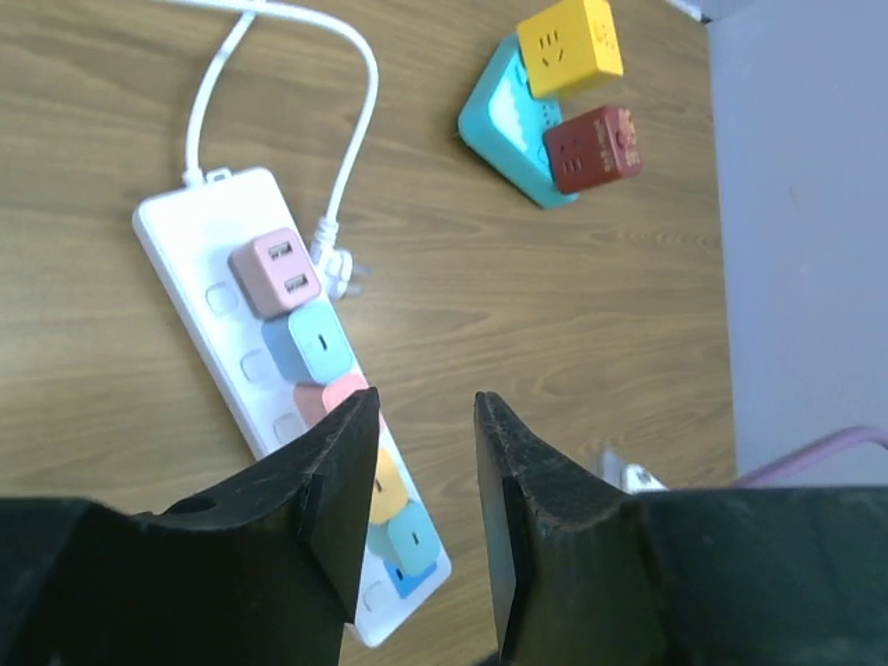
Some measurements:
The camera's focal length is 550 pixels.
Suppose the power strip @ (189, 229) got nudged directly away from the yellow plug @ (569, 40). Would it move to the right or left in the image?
Left.
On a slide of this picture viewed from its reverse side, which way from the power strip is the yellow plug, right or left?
Left.
